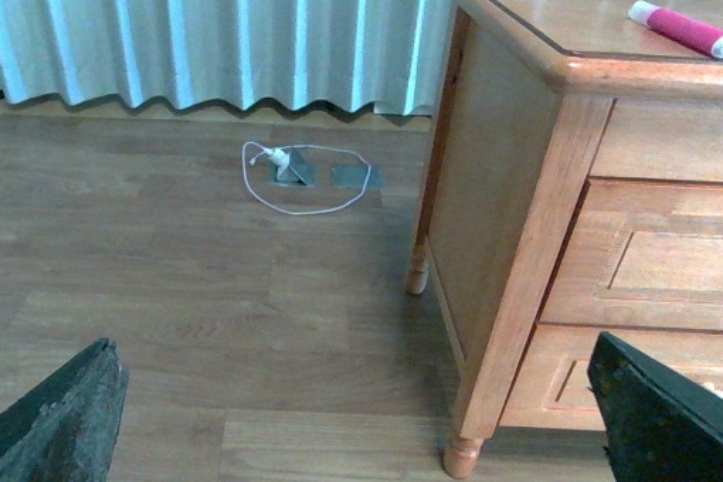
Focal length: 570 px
Along the gripper's pointing axis, does a displacement of 700 millimeters bring the fingertips beyond the plane level with the marker at (x=696, y=34)?
Answer:
yep
Which sideways direction, as seen in the image, moves the gripper toward the marker at (x=696, y=34)?
Answer:
right
Should the honey-wood drawer at (x=665, y=141) go down or up in the frame in order to reach the marker at (x=696, y=34)?
Answer:
up
Keeping the honey-wood drawer at (x=665, y=141) still, would the gripper need to go left to be in line with it?
Answer:
nope
